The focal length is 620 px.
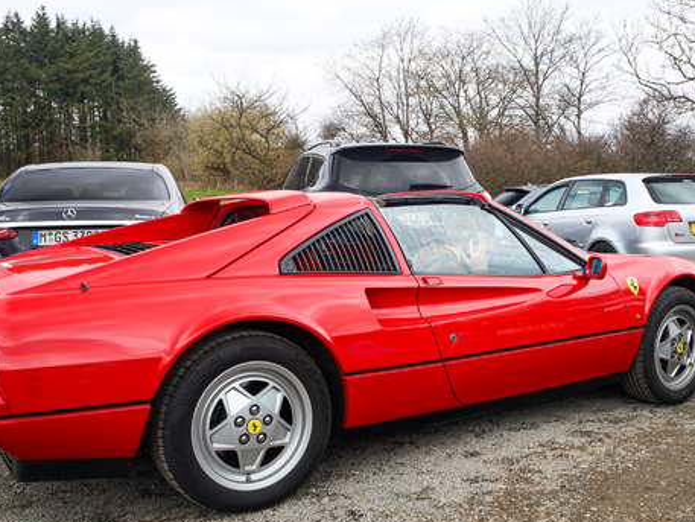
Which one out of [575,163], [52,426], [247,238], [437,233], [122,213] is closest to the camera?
[52,426]

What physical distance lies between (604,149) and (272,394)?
23171mm

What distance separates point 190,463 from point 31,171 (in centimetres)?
423

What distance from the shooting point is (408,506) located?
238 centimetres

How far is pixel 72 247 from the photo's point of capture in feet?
10.3

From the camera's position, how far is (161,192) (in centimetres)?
541

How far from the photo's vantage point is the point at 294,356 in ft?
7.59

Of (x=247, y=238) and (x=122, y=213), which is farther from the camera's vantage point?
(x=122, y=213)

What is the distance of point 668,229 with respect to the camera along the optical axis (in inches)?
255

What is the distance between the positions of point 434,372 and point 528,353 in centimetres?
54

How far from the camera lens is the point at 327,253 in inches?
102

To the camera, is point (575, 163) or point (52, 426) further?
point (575, 163)

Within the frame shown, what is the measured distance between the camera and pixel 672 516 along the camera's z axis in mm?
2242

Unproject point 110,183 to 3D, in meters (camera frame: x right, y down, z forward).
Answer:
(-2.09, -0.68, 5.48)

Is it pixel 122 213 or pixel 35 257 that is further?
pixel 122 213

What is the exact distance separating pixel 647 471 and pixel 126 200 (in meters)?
4.29

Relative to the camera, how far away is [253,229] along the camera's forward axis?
2512 millimetres

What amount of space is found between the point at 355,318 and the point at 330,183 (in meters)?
3.00

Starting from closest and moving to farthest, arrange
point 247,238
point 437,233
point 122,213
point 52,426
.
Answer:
point 52,426
point 247,238
point 437,233
point 122,213

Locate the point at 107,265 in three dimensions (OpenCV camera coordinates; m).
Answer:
(-0.88, 0.02, 2.26)

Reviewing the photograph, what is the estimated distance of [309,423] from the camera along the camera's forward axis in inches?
94.0

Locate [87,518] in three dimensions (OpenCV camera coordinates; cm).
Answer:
(-99, 98, 236)

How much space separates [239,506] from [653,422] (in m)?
2.21
